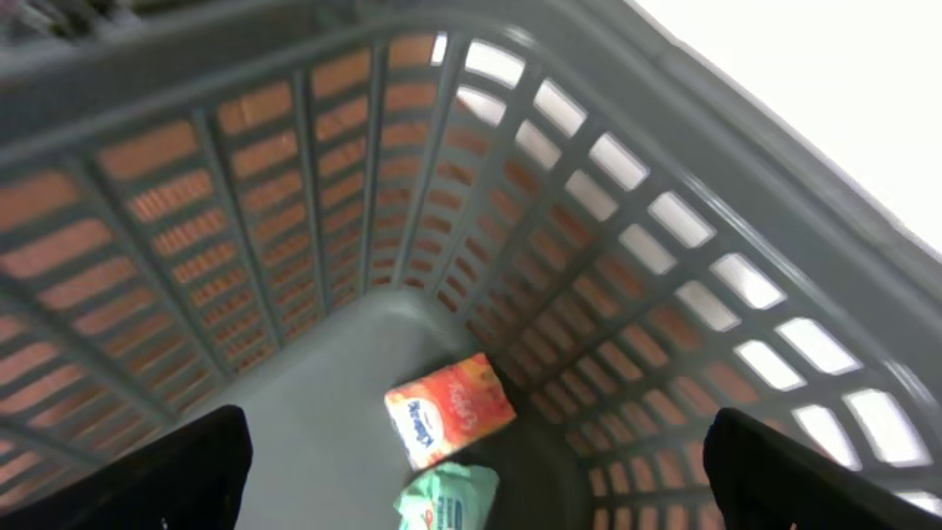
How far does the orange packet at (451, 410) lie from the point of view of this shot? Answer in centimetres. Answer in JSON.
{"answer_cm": 31.5}

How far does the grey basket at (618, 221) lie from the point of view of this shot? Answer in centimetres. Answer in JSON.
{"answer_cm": 20.9}

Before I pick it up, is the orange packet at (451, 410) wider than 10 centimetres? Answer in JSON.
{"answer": false}

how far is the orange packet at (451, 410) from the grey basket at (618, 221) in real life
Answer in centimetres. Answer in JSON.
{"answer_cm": 17.4}

